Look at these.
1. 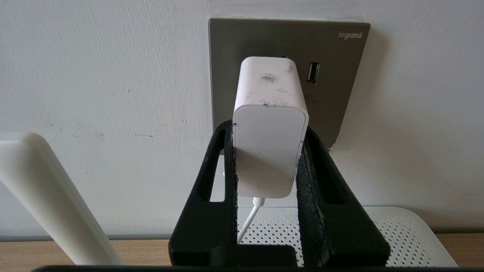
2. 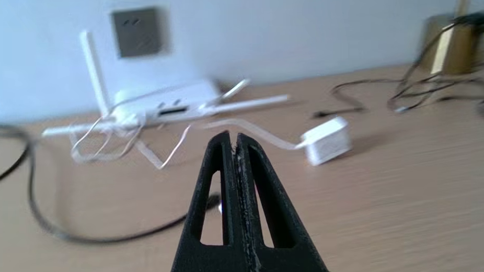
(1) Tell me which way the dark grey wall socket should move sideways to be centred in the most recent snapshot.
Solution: Right.
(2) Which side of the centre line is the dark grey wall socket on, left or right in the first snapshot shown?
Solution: Right.
